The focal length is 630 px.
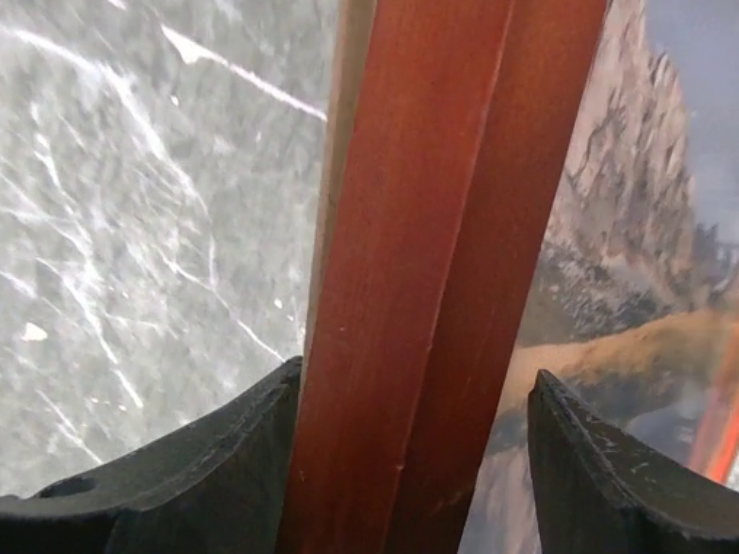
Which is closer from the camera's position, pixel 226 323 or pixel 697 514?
pixel 697 514

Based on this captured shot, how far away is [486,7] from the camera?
0.258ft

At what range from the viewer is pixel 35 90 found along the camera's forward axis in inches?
13.38

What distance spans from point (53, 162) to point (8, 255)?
0.058 metres

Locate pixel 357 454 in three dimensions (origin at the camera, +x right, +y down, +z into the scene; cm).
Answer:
(-0.2, 2.6, 9.3)

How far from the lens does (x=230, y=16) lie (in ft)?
1.061

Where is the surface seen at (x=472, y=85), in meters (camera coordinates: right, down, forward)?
(0.013, -0.024, 0.080)

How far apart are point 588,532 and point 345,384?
4.1 centimetres

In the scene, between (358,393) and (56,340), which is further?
(56,340)

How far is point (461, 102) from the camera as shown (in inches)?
3.16

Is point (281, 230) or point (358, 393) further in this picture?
point (281, 230)

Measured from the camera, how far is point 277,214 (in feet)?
1.124

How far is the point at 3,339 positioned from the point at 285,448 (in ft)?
1.025

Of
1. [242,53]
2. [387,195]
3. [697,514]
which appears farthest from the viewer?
[242,53]

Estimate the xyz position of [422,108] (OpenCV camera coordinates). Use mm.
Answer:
(7, -22, 82)

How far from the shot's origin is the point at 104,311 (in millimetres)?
363

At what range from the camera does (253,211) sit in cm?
34.4

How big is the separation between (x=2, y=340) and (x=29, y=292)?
3.4cm

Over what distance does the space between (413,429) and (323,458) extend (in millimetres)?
15

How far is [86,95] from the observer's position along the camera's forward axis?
0.338 m

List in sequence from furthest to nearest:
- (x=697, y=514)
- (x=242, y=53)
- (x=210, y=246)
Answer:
(x=210, y=246), (x=242, y=53), (x=697, y=514)

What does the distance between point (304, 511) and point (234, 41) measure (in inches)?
10.99

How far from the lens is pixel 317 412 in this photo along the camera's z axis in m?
0.096
